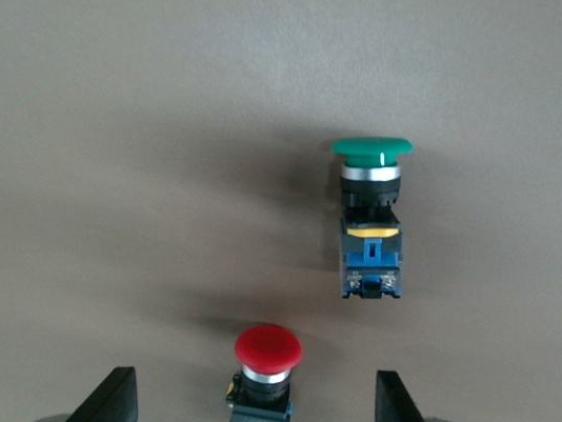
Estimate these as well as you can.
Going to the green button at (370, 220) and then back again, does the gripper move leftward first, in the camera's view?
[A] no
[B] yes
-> A
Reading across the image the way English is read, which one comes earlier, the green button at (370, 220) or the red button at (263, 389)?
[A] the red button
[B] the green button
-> A
